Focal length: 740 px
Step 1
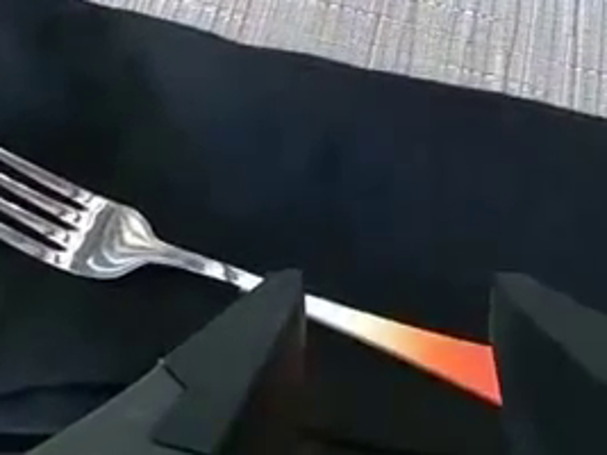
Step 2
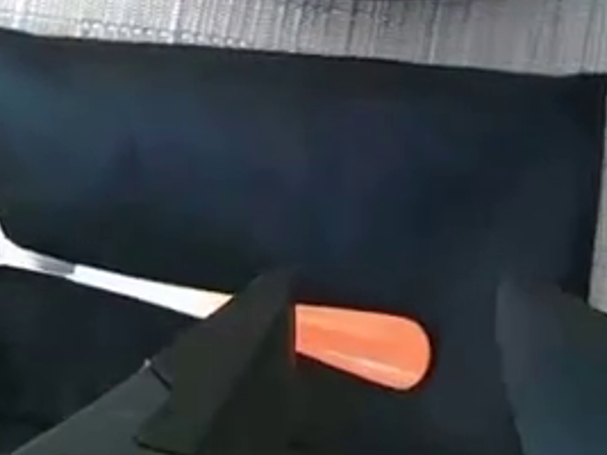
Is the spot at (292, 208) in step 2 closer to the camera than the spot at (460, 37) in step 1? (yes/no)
yes

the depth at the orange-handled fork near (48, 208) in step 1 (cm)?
18.9 cm

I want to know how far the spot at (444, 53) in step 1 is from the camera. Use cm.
22.5 cm

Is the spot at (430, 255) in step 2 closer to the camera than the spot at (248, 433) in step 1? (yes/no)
no

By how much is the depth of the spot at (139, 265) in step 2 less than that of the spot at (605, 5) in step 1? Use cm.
4.5 cm

